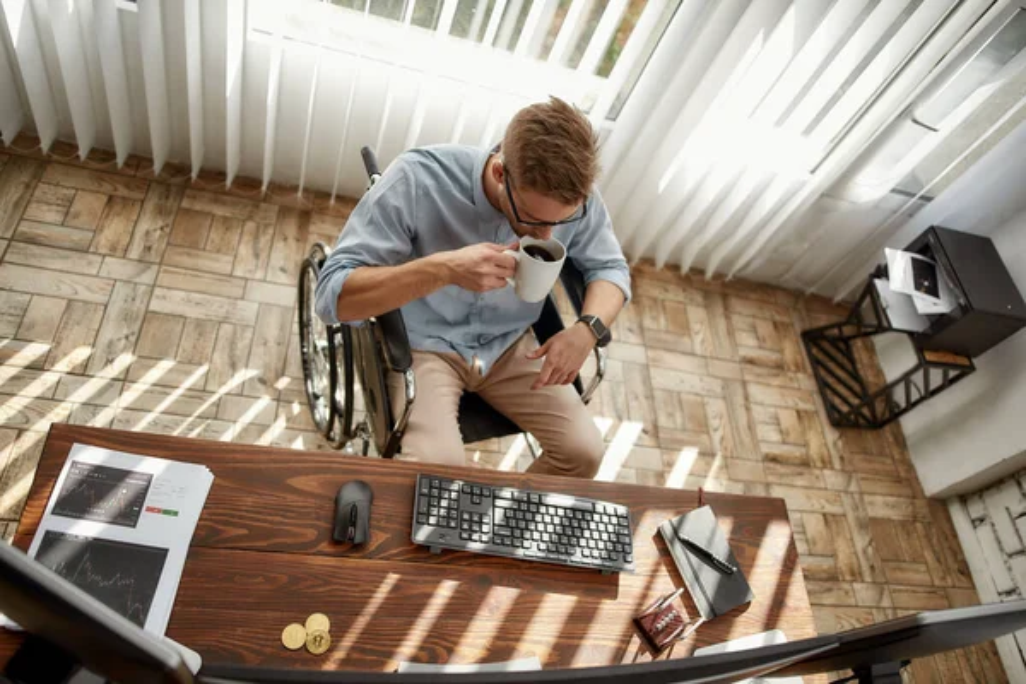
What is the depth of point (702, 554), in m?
1.546
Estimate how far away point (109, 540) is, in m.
1.241
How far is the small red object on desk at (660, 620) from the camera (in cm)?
142.6
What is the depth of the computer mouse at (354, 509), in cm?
136.6
